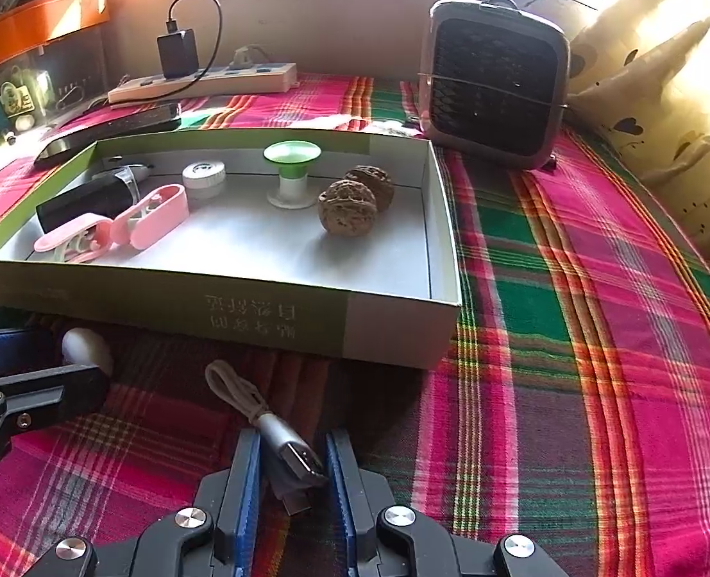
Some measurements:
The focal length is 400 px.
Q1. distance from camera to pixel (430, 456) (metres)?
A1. 0.126

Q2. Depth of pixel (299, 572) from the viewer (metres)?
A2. 0.094

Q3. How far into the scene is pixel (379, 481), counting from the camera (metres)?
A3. 0.090

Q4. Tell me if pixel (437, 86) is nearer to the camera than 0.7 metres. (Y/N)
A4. Y

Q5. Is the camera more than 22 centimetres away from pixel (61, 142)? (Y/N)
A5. Y

